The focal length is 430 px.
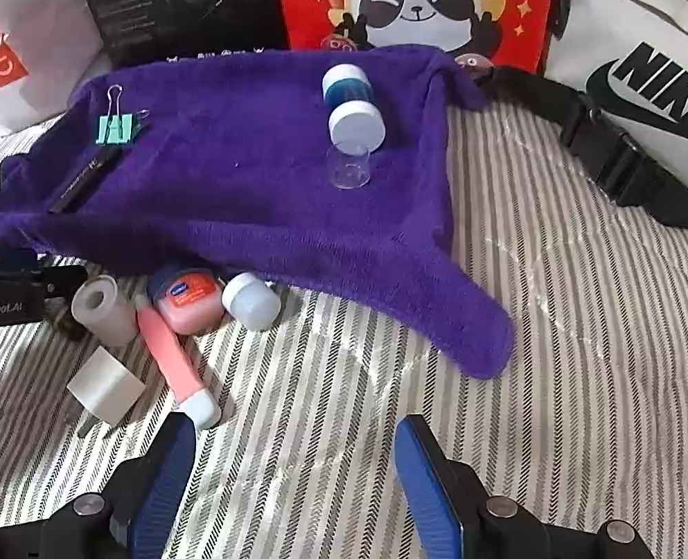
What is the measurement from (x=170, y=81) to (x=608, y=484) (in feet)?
1.449

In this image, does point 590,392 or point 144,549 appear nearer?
point 144,549

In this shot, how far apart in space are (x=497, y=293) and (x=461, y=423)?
0.074m

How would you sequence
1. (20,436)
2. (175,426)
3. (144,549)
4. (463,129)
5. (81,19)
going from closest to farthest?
(144,549) < (175,426) < (20,436) < (463,129) < (81,19)

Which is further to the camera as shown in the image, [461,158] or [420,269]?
[461,158]

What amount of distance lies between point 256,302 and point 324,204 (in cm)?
8.4

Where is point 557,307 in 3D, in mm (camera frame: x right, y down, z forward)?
(116, 13, 209)

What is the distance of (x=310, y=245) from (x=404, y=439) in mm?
111

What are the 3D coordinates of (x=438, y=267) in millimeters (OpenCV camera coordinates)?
(42, -5, 184)

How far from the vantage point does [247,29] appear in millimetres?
350

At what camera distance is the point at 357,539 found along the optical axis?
150 millimetres

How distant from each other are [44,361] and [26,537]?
7.54 inches

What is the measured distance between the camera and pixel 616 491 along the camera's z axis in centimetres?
15.0

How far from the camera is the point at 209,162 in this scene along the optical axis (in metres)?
0.290

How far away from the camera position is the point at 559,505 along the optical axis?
0.493 ft

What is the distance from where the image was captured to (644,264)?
223 mm

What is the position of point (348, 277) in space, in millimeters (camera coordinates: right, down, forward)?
(2, -1, 205)

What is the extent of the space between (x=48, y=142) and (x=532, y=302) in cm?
39.3

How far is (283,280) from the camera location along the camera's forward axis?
0.721 ft

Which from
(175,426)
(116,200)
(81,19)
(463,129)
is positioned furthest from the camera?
(81,19)

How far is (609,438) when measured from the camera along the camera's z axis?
16.4 centimetres

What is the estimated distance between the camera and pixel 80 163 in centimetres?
31.6
